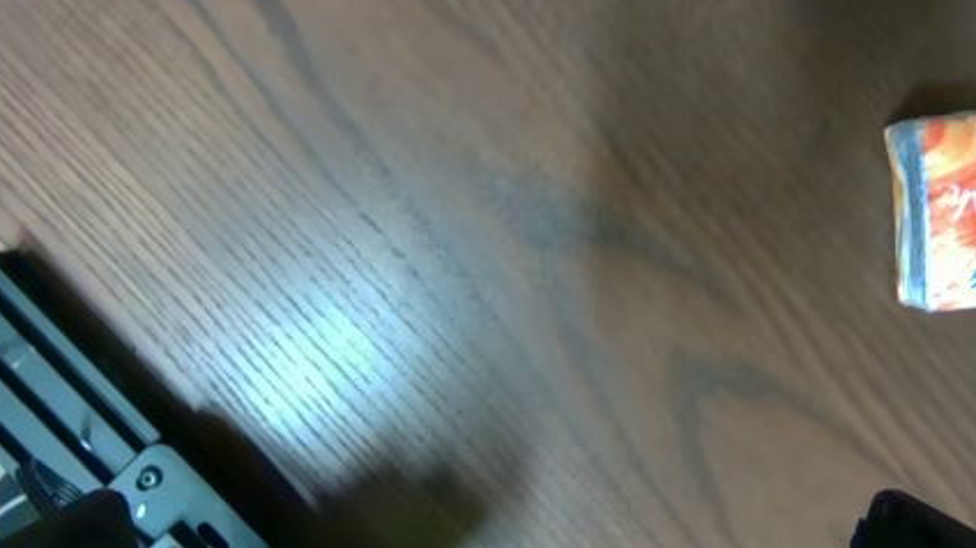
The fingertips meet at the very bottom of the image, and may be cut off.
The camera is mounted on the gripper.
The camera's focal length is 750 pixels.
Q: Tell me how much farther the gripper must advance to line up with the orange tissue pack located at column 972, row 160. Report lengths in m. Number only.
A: 0.191
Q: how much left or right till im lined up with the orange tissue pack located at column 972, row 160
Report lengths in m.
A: right by 0.177
